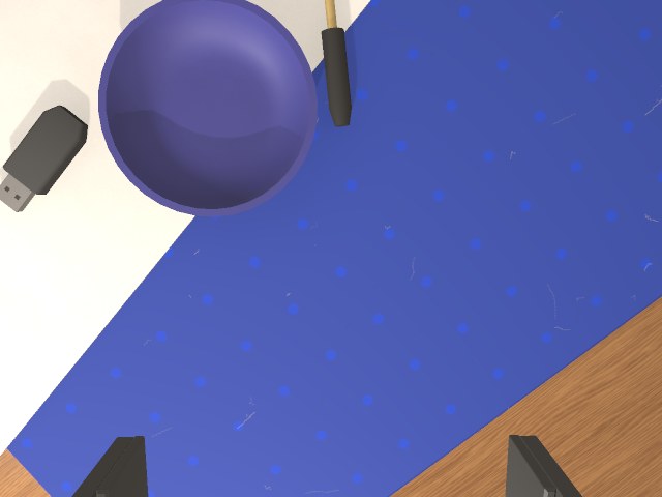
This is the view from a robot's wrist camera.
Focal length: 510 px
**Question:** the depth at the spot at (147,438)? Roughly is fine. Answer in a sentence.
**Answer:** The depth is 24 cm.

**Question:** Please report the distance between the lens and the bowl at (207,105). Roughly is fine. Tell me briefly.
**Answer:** Looks like 21 cm.

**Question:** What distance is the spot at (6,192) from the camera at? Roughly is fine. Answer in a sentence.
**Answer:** I'd say 22 cm.

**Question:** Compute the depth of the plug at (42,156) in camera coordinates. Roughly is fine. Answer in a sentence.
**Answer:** That's 21 cm.

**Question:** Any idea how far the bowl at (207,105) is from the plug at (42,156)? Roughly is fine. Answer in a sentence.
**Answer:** I'd say 7 cm.

